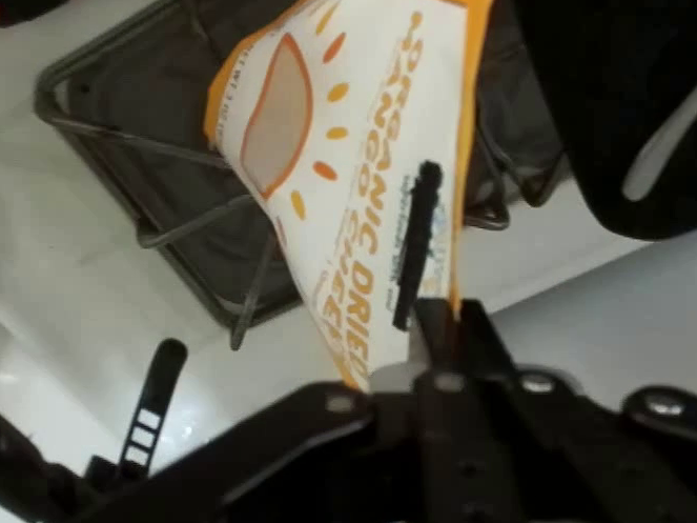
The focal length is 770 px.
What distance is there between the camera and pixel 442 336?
149 millimetres

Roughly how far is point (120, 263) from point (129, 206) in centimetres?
4.6

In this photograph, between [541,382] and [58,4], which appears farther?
[58,4]

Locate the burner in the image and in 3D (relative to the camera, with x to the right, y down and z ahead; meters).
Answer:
[142,95], at (-0.119, -0.096, 0.441)

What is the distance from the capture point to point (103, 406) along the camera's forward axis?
0.514 meters

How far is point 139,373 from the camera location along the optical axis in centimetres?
54.3

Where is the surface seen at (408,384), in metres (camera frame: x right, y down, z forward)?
(0.011, 0.023, 0.142)

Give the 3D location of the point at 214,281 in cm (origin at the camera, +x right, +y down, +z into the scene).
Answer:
(-9.1, 1.4, 52.0)

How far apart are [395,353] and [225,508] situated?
0.219 feet

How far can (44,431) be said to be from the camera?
0.370 m

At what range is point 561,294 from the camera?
0.552 m

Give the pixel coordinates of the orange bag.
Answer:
[359, 142]

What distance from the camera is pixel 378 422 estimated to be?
0.124m

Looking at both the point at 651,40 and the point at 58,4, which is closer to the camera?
the point at 651,40

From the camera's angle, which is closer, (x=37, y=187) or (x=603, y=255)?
(x=37, y=187)

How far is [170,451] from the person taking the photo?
552mm

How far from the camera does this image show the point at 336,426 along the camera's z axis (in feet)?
0.374

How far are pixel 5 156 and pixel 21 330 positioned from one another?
0.107 m

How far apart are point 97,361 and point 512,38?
336 mm
